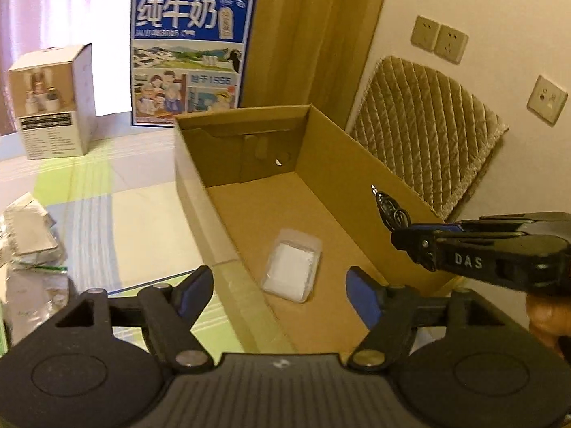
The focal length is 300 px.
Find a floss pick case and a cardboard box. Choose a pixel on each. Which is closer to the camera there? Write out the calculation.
Floss pick case: at (293, 265), depth: about 35.5 cm
Cardboard box: at (339, 167), depth: about 41.7 cm
Compare the depths: 35.5 < 41.7
Closer: floss pick case
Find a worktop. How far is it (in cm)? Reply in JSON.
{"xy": [125, 200], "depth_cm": 38.2}
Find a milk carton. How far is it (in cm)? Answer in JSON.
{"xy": [191, 62], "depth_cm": 46.9}
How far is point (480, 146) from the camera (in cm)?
54.1
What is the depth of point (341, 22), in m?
0.660
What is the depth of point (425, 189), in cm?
65.4
